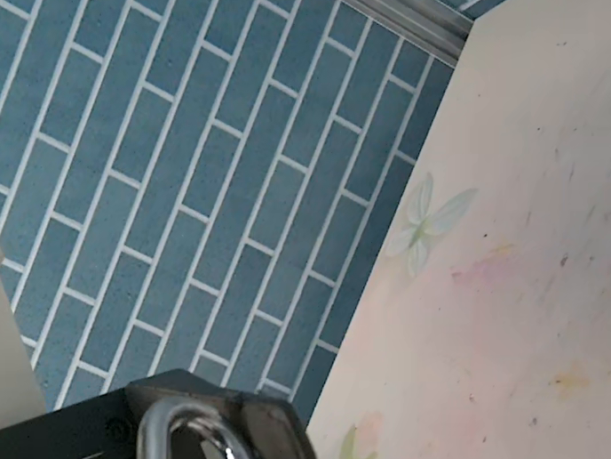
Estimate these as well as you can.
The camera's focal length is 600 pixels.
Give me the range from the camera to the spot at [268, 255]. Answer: 27.4 inches
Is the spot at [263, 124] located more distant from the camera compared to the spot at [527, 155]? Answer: yes
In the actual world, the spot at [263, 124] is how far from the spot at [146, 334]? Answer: 9.8 inches
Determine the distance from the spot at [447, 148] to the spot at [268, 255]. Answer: 7.7 inches
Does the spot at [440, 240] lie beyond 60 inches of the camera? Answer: no
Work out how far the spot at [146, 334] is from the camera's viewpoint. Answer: 24.9 inches
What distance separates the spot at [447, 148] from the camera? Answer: 26.1 inches
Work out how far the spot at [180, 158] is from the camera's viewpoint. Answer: 26.1 inches
